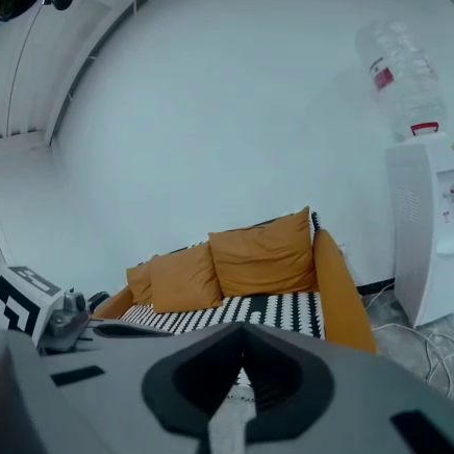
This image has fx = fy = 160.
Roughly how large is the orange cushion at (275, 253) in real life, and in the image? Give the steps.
Actual span ≈ 46.1 cm
Opposite edges: (213, 260), (312, 249)
Span in the image = √((312 − 213)² + (260 − 249)²) = 100 px
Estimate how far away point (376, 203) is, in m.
0.619
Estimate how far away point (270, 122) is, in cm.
61.2
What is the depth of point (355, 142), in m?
0.546
